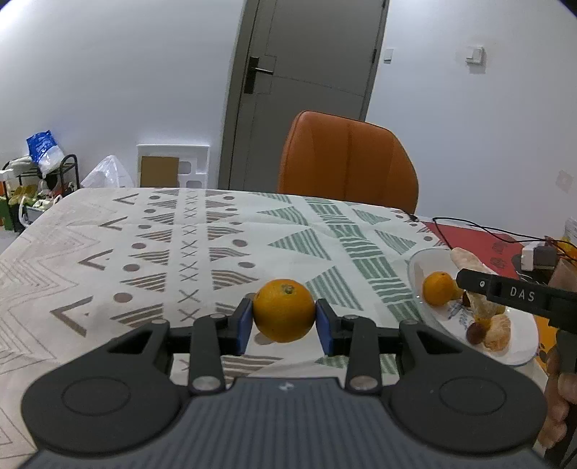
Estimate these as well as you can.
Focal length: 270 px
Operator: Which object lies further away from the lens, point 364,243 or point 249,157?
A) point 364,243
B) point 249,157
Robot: B
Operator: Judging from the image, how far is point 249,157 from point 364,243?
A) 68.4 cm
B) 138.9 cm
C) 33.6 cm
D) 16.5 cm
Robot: B
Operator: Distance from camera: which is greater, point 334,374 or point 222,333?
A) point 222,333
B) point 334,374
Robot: B
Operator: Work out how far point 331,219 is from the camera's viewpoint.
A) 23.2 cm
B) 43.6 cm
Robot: B
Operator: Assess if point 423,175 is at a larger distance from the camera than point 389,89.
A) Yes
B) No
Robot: B
